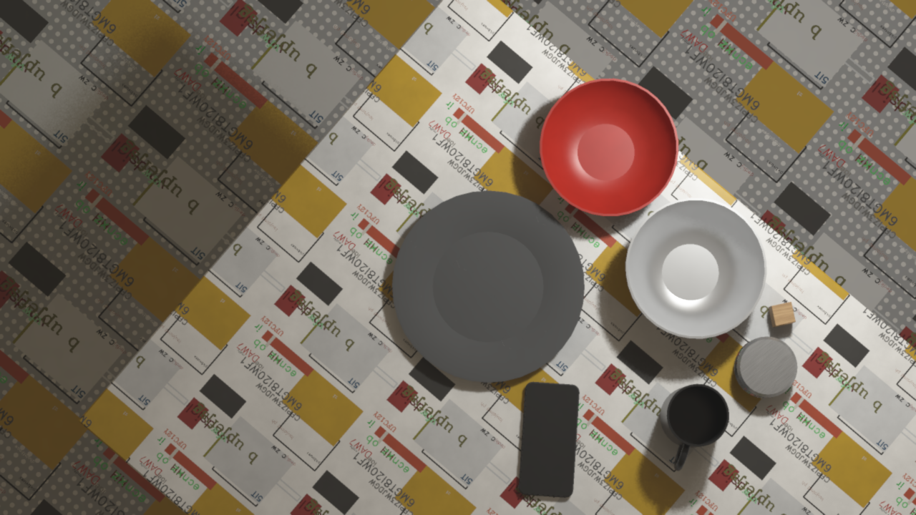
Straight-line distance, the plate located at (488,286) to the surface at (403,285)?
0.12 m
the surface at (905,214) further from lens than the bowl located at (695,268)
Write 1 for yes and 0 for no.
1
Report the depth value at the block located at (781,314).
3.53 m
